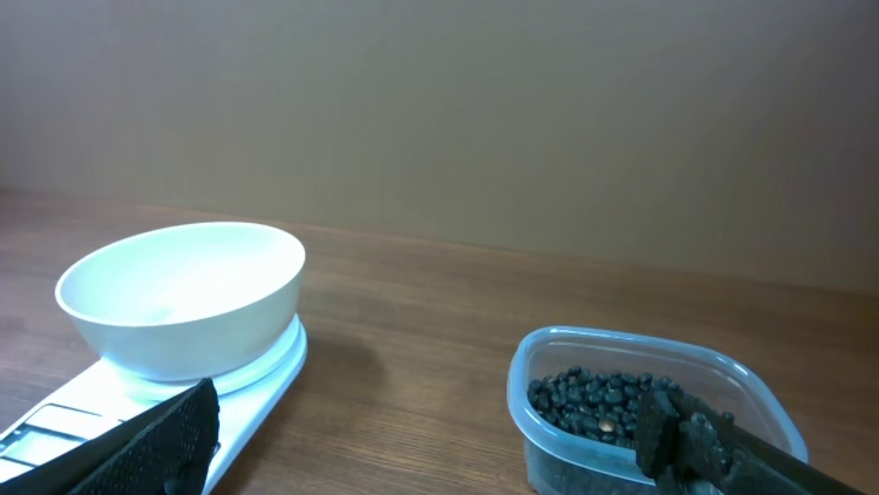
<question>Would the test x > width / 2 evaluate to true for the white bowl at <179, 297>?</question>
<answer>No.</answer>
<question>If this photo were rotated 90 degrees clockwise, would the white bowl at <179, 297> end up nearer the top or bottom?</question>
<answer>Top.</answer>
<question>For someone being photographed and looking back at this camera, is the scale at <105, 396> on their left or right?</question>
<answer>Right.</answer>
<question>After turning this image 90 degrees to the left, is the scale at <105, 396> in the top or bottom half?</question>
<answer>Bottom.</answer>
